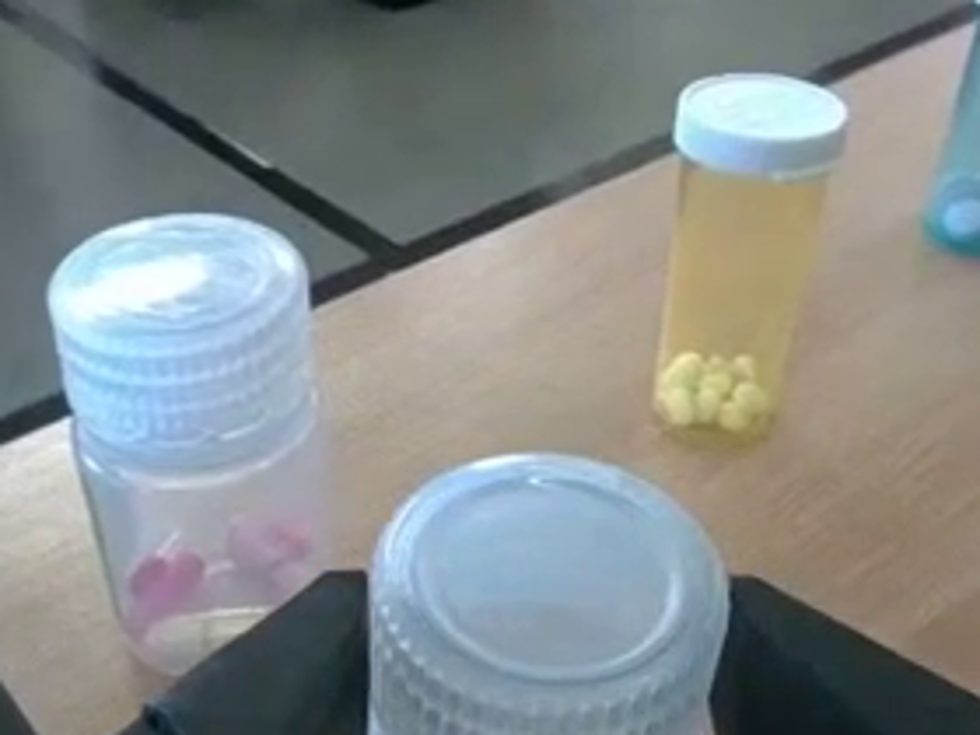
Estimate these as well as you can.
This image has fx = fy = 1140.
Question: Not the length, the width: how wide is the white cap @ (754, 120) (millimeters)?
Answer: 26 mm

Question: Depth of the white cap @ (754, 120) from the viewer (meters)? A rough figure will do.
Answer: 0.18 m

